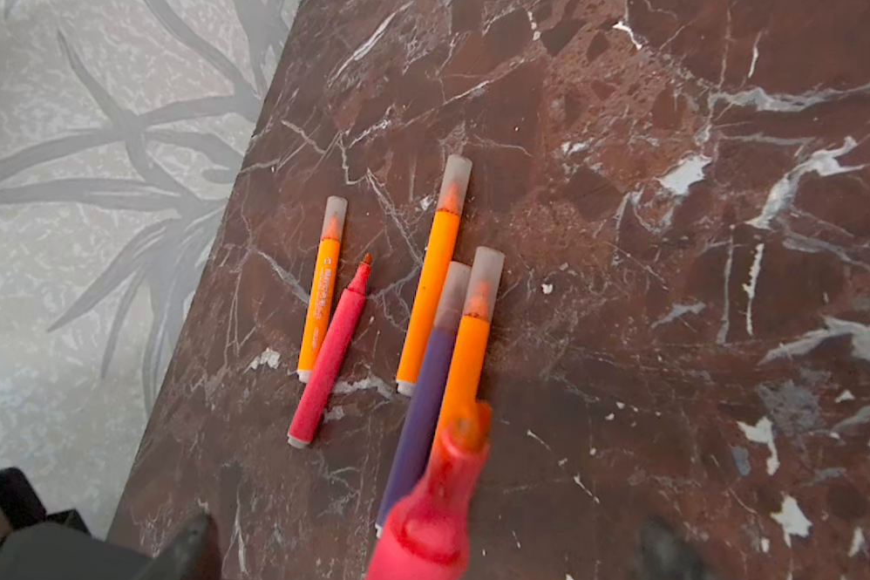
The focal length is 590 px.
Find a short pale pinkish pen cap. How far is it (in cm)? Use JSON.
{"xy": [487, 261], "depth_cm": 30.6}
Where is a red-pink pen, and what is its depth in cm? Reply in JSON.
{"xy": [418, 562], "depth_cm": 9.5}
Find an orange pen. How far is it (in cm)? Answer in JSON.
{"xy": [452, 192], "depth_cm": 35.2}
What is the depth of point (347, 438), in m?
0.354
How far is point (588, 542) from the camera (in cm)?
22.1
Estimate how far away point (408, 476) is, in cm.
29.0
